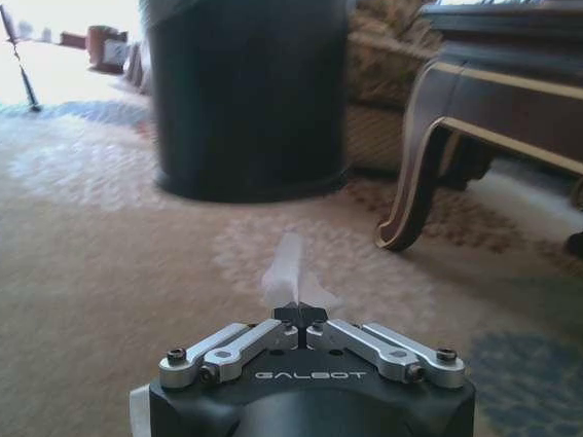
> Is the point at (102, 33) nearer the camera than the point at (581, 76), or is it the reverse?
the point at (581, 76)
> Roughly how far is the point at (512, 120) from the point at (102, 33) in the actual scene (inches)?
100.8 in
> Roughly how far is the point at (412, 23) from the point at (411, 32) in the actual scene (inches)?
1.9 in
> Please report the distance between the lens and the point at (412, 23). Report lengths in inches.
66.0 in
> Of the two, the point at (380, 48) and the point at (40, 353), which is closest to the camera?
the point at (40, 353)
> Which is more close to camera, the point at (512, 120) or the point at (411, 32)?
the point at (512, 120)
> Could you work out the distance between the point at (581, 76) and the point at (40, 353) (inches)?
30.6 in
